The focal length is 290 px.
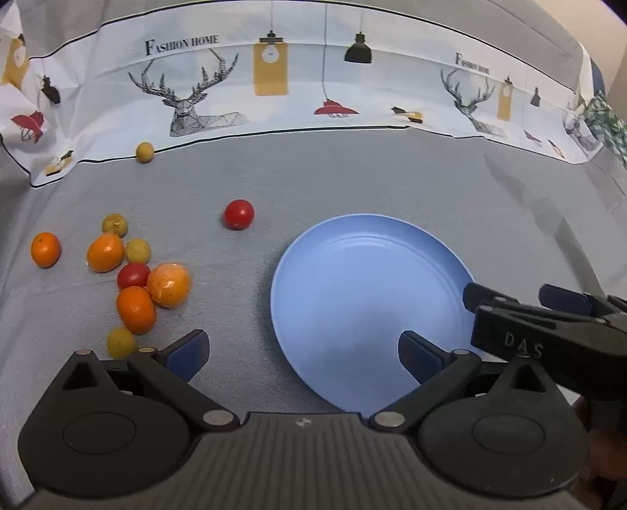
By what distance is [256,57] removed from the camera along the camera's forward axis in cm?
41.2

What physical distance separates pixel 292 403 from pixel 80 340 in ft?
0.641

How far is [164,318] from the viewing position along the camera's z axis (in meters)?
0.227

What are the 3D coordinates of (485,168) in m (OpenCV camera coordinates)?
(0.315, -0.166, 0.423)

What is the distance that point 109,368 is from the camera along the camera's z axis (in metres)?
0.078

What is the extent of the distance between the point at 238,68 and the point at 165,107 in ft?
0.469

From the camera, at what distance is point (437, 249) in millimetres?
281

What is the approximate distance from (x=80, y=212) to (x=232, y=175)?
201 mm

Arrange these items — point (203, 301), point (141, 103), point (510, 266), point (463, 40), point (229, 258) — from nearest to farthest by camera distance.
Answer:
point (203, 301), point (229, 258), point (510, 266), point (141, 103), point (463, 40)

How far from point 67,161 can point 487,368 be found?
54.5cm

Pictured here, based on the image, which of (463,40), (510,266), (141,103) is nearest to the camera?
(510,266)

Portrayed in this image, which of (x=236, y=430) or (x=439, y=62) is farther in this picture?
(x=439, y=62)

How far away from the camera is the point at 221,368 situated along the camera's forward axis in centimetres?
21.1

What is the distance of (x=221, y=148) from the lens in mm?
364

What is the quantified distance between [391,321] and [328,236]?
9.9 cm

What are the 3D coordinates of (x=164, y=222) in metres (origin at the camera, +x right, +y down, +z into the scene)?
(-0.152, -0.043, 0.285)

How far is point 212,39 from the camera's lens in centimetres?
36.5

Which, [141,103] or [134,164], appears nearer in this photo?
[134,164]

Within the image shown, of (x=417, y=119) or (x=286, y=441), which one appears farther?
(x=417, y=119)

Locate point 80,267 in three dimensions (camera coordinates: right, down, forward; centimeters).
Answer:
(-23.6, 0.5, 23.7)

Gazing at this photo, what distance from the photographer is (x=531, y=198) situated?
0.385 meters

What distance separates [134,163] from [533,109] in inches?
39.67

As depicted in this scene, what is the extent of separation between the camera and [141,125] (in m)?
0.382
